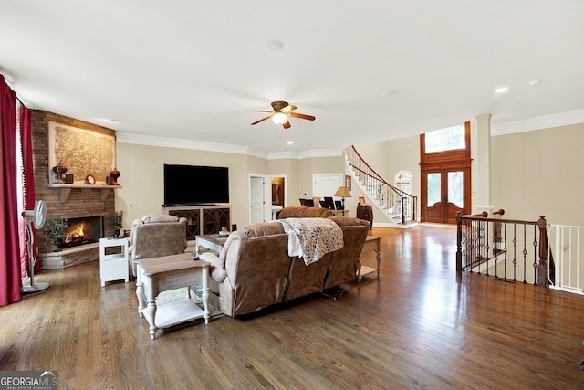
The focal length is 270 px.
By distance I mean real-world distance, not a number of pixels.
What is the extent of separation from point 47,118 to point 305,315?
18.8 feet

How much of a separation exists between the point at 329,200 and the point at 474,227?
3441mm

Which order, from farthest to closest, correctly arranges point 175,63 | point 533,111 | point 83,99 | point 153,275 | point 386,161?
point 386,161, point 533,111, point 83,99, point 175,63, point 153,275

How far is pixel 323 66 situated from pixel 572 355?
3553 millimetres

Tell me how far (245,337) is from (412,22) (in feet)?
10.6

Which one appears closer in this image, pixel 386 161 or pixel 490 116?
pixel 490 116

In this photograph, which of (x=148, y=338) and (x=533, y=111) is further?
(x=533, y=111)

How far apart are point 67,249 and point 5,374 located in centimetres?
387

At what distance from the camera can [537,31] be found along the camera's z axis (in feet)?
8.28

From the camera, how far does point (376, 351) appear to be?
93.0 inches

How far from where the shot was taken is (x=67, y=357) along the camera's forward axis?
2293 mm

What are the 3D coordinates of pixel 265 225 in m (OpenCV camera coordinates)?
(-0.29, 0.32, 2.94)

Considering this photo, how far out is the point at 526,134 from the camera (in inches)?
231

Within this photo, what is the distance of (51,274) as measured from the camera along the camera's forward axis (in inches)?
185

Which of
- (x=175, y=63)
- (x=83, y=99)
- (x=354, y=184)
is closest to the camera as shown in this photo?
(x=175, y=63)

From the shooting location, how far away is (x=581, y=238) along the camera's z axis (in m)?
5.49

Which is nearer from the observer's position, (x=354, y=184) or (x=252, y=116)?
(x=252, y=116)

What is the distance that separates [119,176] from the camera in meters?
6.24

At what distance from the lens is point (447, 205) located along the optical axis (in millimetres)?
10805

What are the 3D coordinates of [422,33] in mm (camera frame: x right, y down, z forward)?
(1211, -1493, 2537)

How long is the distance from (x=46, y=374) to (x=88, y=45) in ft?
9.51

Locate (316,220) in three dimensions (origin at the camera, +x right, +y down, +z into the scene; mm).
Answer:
(294, 310, 3332)

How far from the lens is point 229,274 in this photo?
112 inches
